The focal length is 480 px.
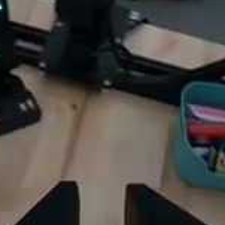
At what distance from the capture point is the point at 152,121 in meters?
0.78

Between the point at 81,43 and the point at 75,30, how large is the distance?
1.07 inches

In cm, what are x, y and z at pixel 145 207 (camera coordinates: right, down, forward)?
(0.6, 1.8, 9.2)

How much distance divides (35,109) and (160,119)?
309mm

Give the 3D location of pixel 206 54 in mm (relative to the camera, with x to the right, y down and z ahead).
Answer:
(168, -105, 904)

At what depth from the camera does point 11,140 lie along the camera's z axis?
2.271ft

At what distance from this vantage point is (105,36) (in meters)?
0.77

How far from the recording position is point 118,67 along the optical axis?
0.80m

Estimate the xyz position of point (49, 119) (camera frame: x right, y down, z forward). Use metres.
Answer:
(-0.097, 0.012, 0.733)

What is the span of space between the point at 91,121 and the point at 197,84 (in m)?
0.17

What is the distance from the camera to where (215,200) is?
704mm

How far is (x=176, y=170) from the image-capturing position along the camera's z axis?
2.374 feet

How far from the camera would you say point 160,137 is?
29.87 inches

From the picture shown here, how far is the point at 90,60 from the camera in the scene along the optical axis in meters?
0.78

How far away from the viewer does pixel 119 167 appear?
0.70 metres
